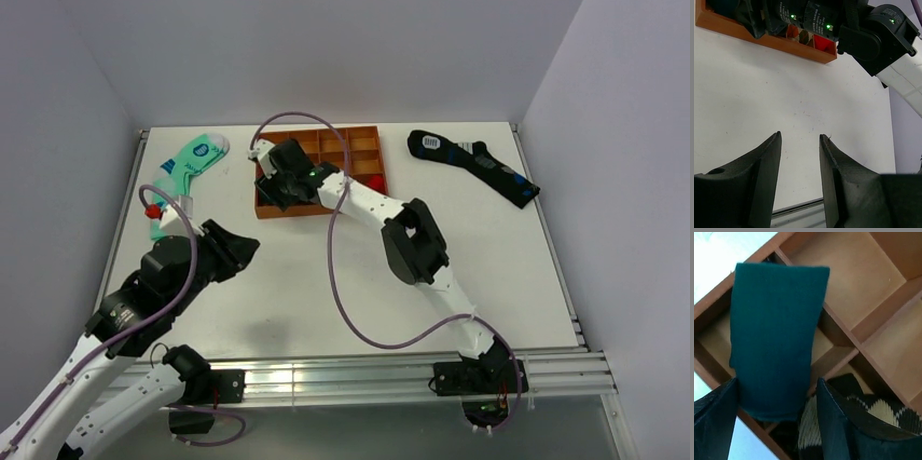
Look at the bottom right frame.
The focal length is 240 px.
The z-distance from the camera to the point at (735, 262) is 18.6 centimetres.
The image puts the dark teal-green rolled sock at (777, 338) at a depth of 13.1 centimetres.
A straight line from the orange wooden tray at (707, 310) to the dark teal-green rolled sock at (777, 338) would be 5.0 centimetres long.
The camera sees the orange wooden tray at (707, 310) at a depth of 14.4 centimetres.
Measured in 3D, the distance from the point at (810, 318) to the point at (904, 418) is 8.7 centimetres.
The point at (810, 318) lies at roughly 13.3 centimetres from the camera.
